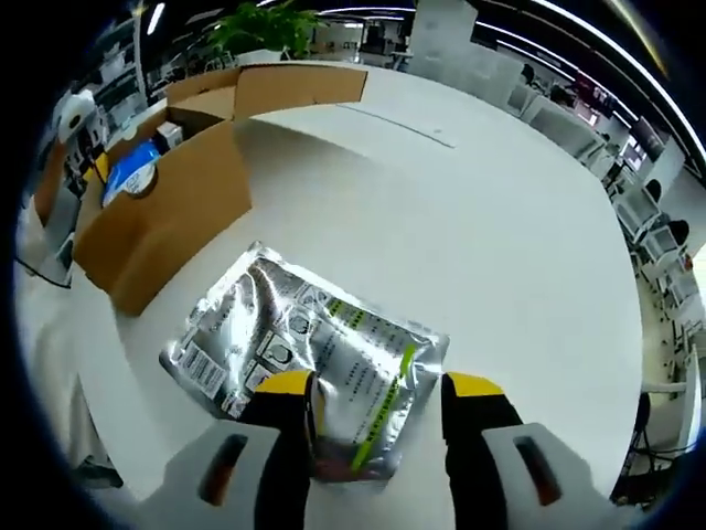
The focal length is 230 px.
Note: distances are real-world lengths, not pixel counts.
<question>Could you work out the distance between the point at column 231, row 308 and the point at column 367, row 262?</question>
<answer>It comes to 0.105 meters.</answer>
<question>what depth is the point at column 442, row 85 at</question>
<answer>The depth is 0.691 meters.</answer>
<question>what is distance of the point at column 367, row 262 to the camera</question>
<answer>Maybe 0.174 meters.</answer>
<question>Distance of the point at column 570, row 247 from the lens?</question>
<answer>It's roughly 0.227 meters from the lens.</answer>
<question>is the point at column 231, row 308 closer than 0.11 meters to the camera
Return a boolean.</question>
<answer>false</answer>
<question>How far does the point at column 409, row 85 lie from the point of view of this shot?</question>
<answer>Somewhere near 0.568 meters.</answer>
